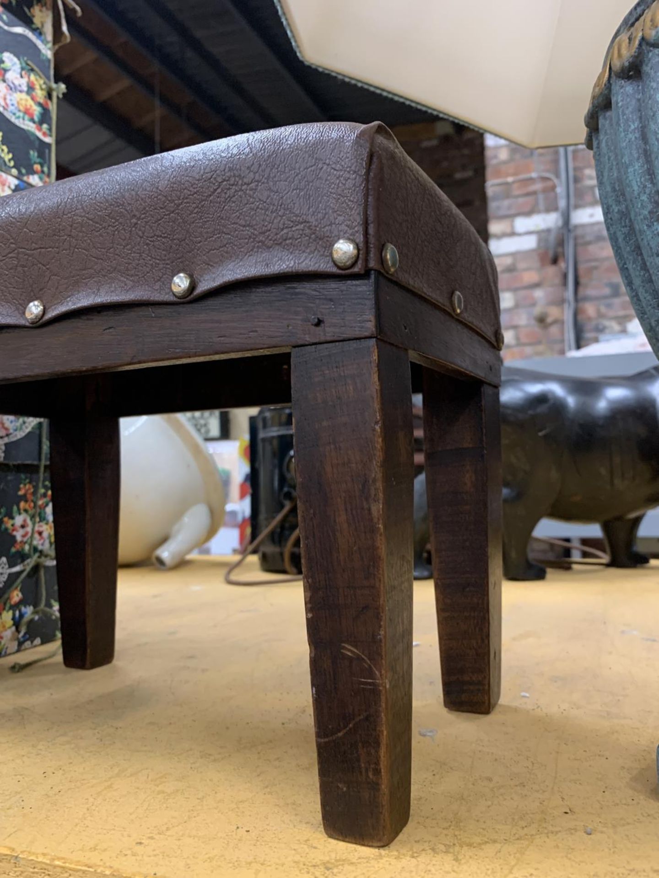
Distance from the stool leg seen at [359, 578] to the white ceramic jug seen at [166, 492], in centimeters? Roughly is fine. 56
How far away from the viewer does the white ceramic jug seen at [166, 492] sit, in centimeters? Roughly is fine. 99
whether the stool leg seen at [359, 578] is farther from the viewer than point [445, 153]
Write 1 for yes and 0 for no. 0
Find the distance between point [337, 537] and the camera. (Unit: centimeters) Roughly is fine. 46
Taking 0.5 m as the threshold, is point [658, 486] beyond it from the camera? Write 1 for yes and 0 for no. 1
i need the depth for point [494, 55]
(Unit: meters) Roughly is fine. 0.63
